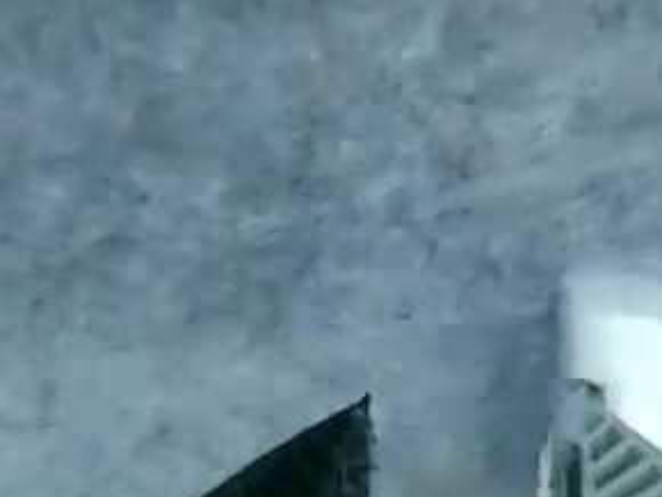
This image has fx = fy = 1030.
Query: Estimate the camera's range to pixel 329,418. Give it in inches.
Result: The depth is 5.2 inches.
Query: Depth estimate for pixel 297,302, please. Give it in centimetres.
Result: Its depth is about 13.7 centimetres.
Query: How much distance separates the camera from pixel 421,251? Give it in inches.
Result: 5.2 inches from the camera.
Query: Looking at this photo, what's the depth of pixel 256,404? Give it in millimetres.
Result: Its depth is about 142 millimetres.
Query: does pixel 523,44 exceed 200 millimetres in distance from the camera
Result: No.
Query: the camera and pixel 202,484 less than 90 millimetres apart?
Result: No.
